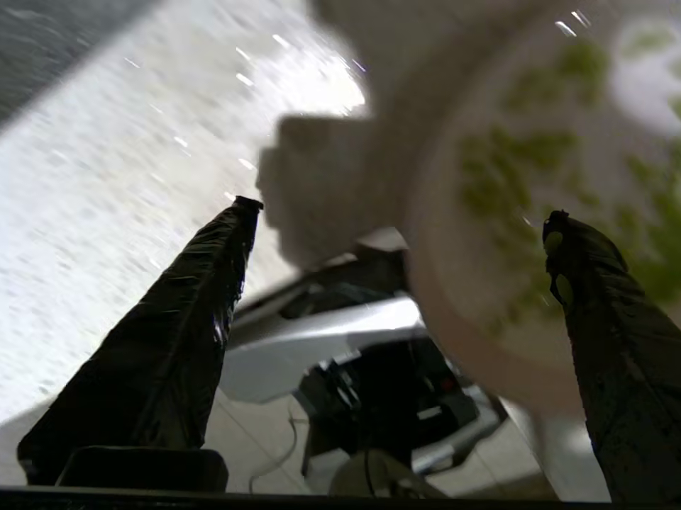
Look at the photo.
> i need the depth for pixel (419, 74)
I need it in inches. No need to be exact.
About 6 inches
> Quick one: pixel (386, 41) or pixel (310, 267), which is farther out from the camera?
Pixel (310, 267)
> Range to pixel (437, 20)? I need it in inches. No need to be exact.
About 6 inches
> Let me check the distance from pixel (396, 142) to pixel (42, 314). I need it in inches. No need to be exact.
About 6 inches
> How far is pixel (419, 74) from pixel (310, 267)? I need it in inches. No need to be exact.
About 3 inches
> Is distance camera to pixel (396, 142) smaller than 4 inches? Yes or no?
No
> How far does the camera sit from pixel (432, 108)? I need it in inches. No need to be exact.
About 6 inches
